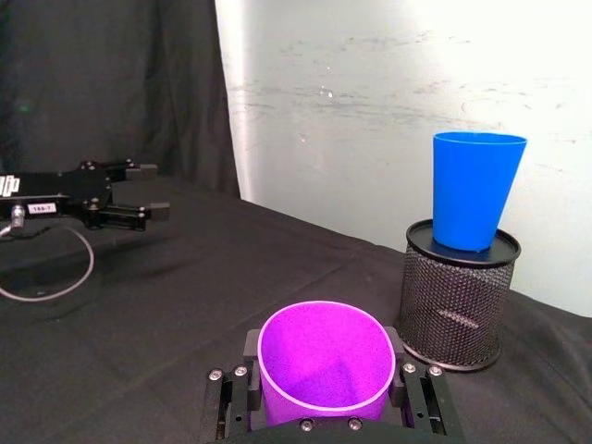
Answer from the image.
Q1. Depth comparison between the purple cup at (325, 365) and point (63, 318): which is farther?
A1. Point (63, 318)

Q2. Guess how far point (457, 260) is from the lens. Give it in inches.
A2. 10.0 inches

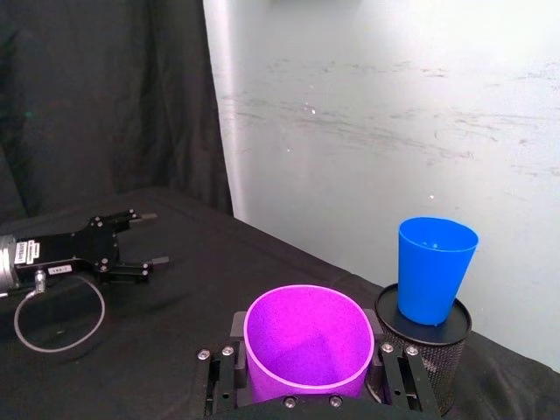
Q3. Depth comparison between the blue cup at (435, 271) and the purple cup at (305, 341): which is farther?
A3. The blue cup

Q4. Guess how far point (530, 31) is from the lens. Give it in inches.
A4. 20.6 inches

